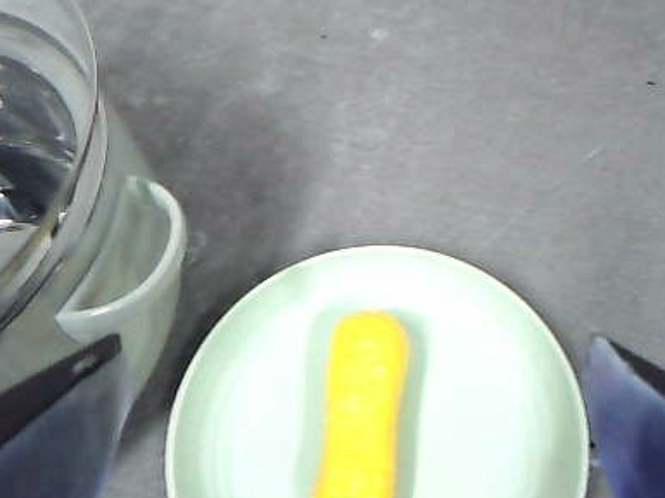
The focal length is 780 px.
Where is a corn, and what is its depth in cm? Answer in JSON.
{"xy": [368, 357], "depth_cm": 37.7}
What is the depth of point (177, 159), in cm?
51.1
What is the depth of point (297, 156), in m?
0.50
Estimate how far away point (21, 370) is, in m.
0.31
